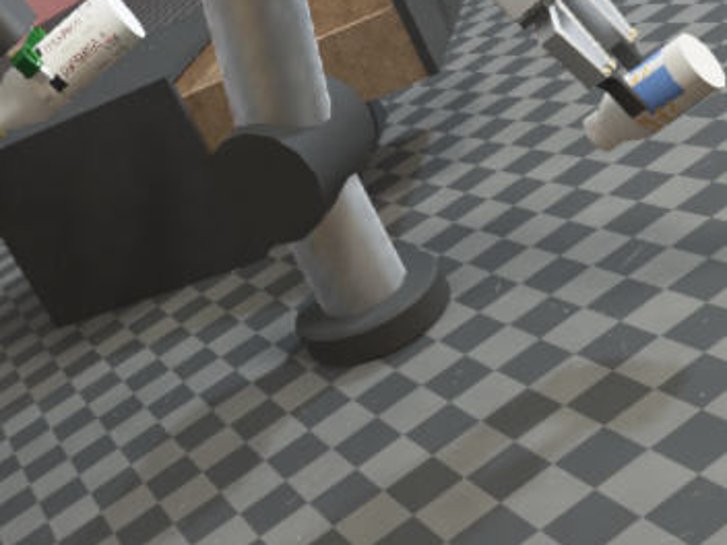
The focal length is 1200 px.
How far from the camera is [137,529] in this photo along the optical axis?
974 mm

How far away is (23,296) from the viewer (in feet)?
5.40

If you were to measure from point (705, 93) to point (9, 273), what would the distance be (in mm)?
1205

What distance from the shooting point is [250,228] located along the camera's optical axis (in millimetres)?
1022

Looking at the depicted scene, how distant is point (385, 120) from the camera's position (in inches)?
60.85

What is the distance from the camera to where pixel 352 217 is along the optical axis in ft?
3.37

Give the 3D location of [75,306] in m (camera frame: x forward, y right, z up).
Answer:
(1.445, -0.353, -0.043)

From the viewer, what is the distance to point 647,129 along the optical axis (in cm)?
88.2

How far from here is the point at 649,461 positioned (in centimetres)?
78.7

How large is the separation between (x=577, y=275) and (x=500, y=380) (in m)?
0.14

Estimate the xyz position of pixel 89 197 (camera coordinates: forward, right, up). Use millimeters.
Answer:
(1360, -316, 86)

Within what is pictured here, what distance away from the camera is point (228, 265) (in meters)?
1.37
